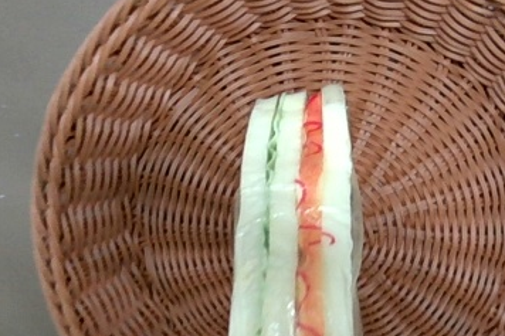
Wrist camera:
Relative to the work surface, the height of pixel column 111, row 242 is 2.4 centimeters.
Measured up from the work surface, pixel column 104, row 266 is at 2.9 centimeters.
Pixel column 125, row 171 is 1.8 centimeters above the work surface.
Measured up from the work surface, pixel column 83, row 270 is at 4.0 centimeters.
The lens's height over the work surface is 31.5 centimeters.
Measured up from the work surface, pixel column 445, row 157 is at 1.7 centimeters.
